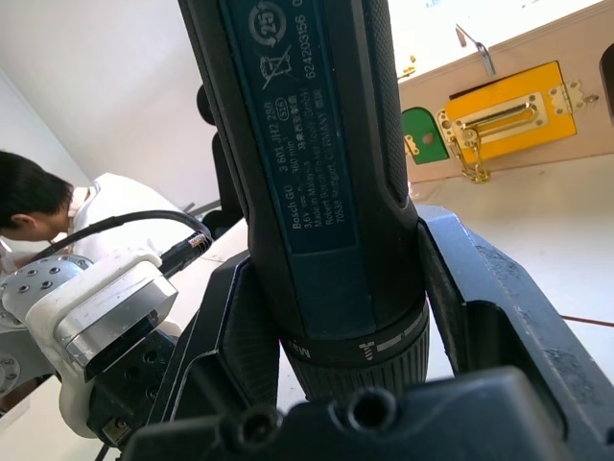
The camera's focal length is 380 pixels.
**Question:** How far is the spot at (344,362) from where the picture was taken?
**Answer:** Roughly 7.8 centimetres

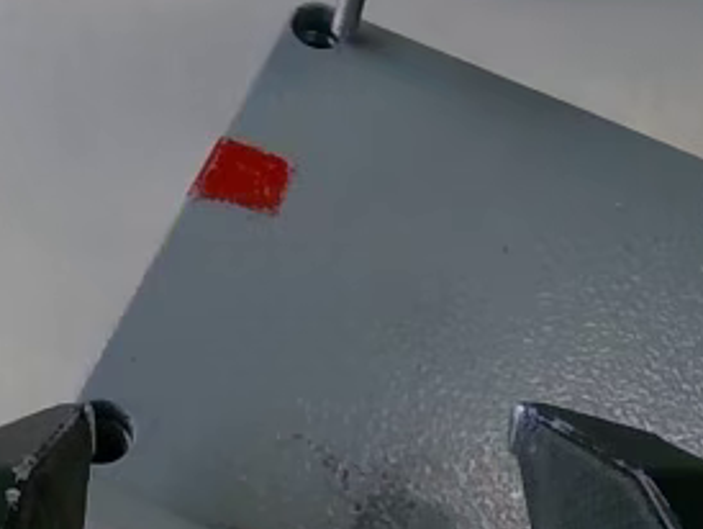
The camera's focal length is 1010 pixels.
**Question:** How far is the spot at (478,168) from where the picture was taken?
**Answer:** Roughly 14.0 centimetres

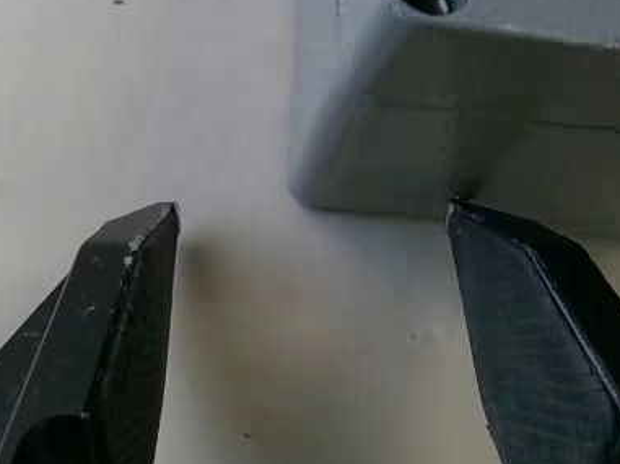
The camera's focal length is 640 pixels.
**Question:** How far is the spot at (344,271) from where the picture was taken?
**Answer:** Roughly 10.9 centimetres

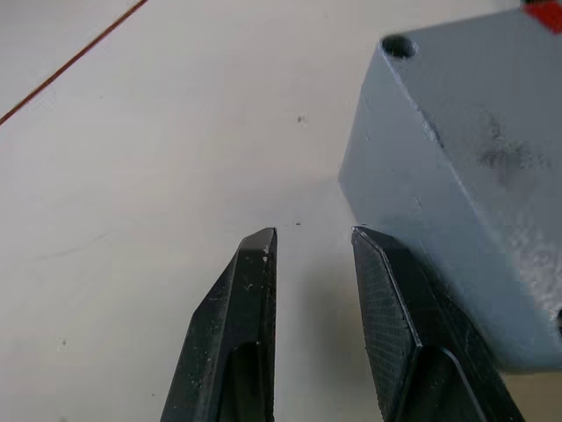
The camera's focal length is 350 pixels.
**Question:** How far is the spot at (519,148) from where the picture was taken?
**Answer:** Roughly 6.7 centimetres

